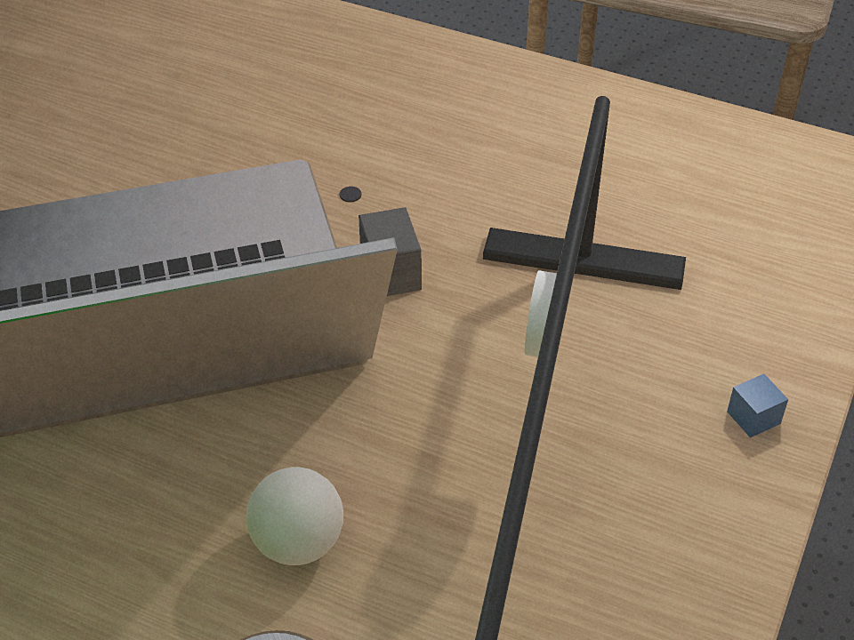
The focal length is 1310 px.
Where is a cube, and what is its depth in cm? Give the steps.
Location: (757, 405)
Edge pixels: (739, 385), (775, 425)
Size in pixels = √((775 - 739)² + (425 - 385)²) = 54 px
True size ≈ 4.0 cm
Depth = focal length × true size / size in pixels = 1310 × 4.0 / 54 = 97.0 cm
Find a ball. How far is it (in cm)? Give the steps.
Location: (294, 516)
Edge pixels: (246, 516), (342, 516)
Size in pixels = 342 - 246 = 96 px
True size ≈ 6.1 cm
Depth = focal length × true size / size in pixels = 1310 × 6.1 / 96 = 83.2 cm
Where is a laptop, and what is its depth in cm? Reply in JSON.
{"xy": [182, 315], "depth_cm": 79.3}
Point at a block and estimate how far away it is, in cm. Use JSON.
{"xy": [406, 244], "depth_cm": 100.7}
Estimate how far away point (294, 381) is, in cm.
97.1
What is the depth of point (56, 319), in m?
0.750
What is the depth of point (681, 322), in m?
1.013
